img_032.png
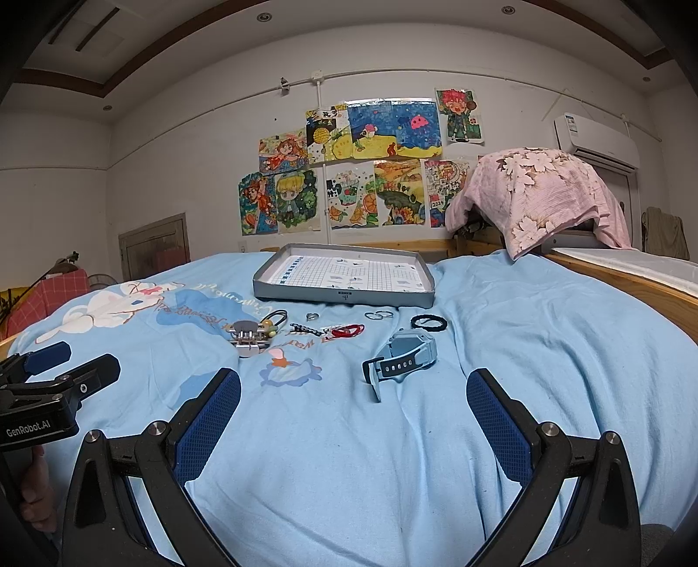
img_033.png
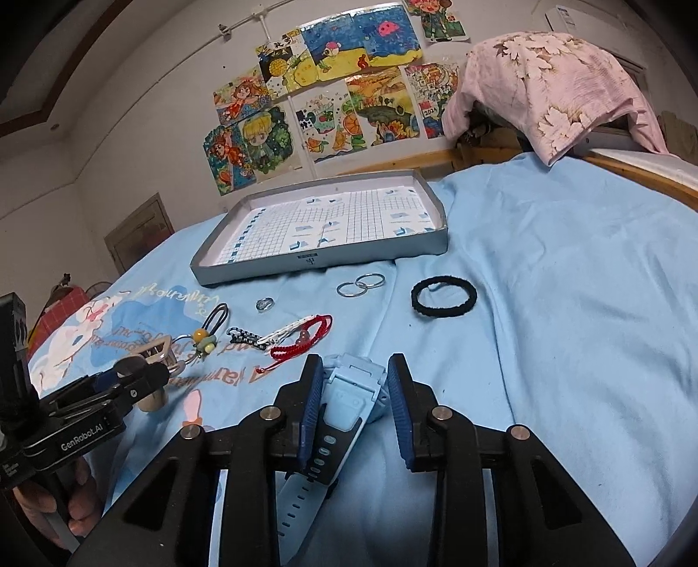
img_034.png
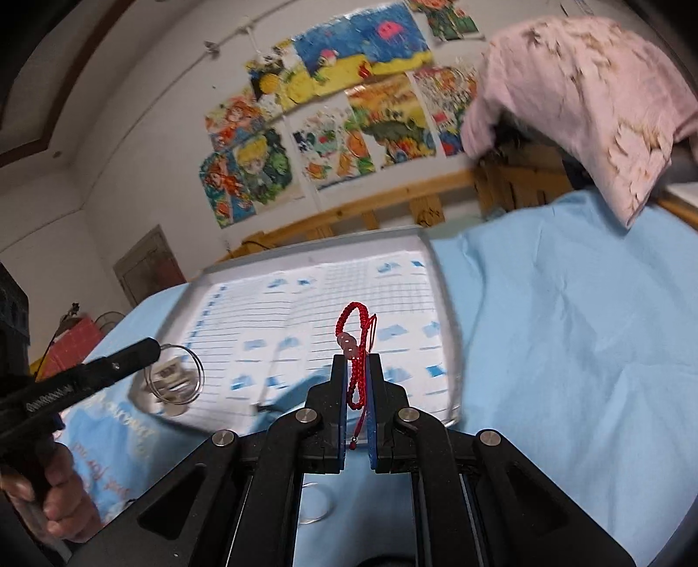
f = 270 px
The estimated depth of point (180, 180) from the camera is 44.3 inches.
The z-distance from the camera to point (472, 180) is 34.0 inches.
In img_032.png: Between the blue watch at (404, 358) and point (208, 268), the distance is 22.1 inches.
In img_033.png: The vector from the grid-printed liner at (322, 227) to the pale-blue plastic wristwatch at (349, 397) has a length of 12.9 inches.
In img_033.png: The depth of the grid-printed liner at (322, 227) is 15.5 inches.
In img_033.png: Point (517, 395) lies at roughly 4.5 inches from the camera.
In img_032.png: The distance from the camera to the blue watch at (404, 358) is 9.7 inches.
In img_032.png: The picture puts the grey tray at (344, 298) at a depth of 18.7 inches.
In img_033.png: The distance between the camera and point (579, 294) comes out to 4.7 inches.
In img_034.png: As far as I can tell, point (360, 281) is 12.1 inches from the camera.
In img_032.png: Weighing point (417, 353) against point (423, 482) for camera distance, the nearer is point (423, 482).
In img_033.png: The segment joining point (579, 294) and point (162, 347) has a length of 11.9 inches.
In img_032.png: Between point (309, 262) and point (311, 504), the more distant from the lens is point (309, 262).
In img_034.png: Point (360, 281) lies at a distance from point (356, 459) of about 7.8 inches.
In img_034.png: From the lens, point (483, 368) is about 6.6 inches away.
